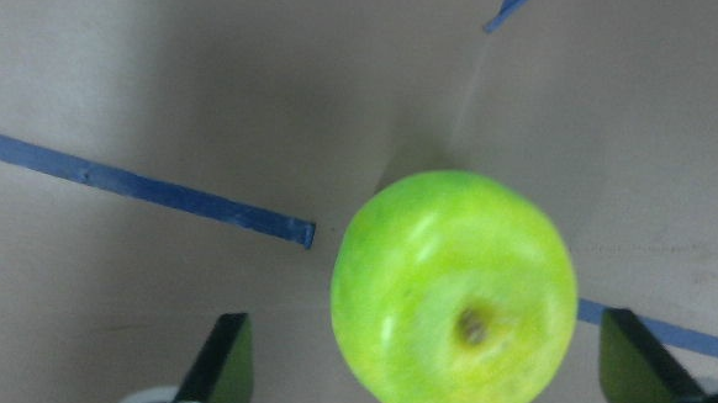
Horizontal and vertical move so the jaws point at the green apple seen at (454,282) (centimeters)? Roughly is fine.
1 centimeter right and 1 centimeter up.
